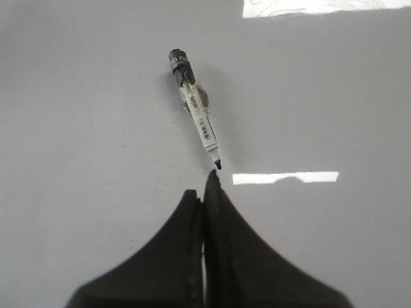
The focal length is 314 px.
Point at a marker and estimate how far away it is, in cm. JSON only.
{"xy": [196, 116], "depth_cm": 32.8}
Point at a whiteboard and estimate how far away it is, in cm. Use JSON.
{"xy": [76, 97], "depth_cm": 35.9}
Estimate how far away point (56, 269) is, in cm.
32.5
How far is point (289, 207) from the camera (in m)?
0.332
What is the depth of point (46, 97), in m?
0.359
